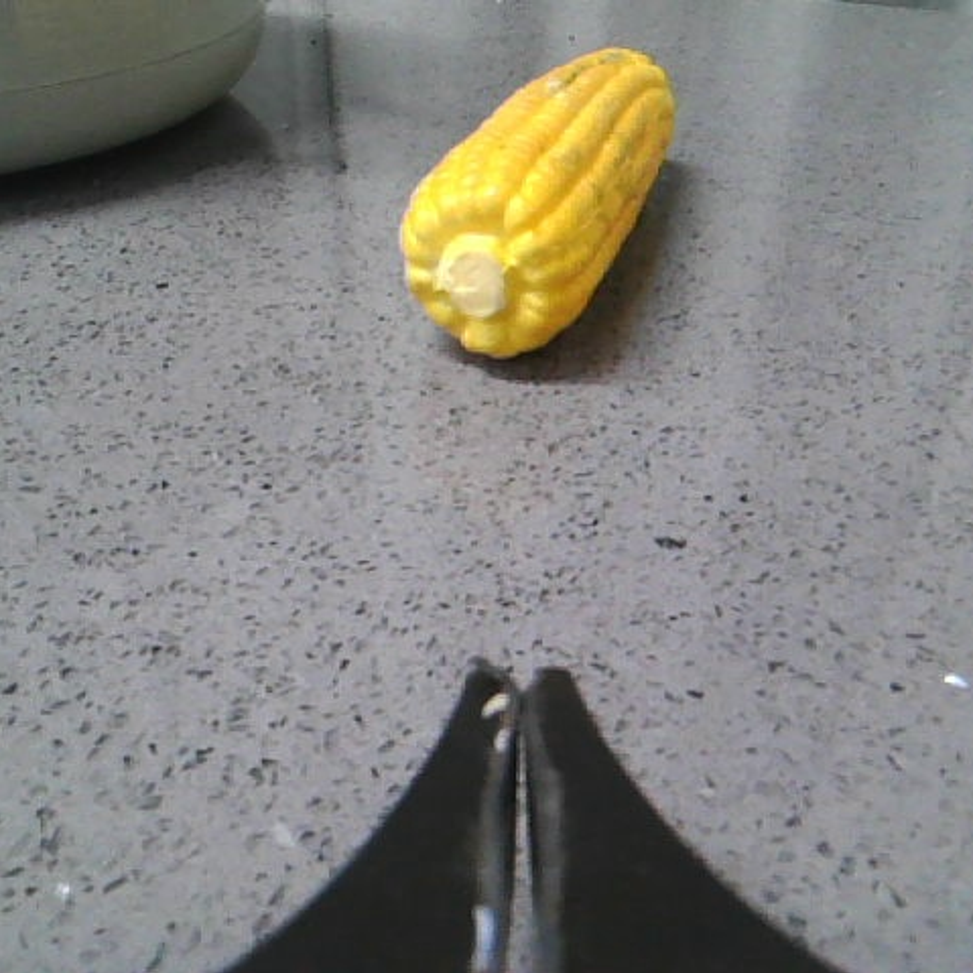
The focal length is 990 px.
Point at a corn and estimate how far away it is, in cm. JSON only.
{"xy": [541, 196], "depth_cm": 23.0}
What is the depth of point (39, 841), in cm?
14.3
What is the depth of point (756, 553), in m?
0.20
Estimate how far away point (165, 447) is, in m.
0.22
